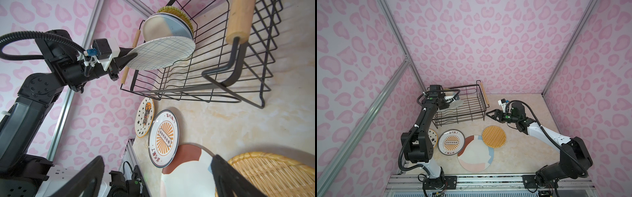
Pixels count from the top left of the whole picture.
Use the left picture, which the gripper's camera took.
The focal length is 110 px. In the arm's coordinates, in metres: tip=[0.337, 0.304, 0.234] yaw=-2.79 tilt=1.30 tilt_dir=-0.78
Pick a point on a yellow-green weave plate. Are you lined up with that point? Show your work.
Yellow-green weave plate: pixel (172, 9)
Going straight down, the gripper lands at: (256, 169)
Error right in the image ~ -0.005 m
Error up in the image ~ 0.424 m
Image right, in the arm's axes = (cos(yaw), sin(yaw)) = (cos(-2.79), sin(-2.79)) = (-0.939, -0.344)
Image up, in the arm's axes = (-sin(yaw), cos(yaw)) = (0.344, -0.939)
Move = error right * image right + error up * image up = -0.005 * (-0.939, -0.344) + 0.424 * (0.344, -0.939) = (0.151, -0.396) m
Target = tip + move = (0.337, 0.304) + (0.151, -0.396) = (0.488, -0.092) m
Distance to move = sqrt(0.151**2 + (-0.396)**2) = 0.424 m
Lined up (within 0.02 m)? 0.424 >= 0.02, so no
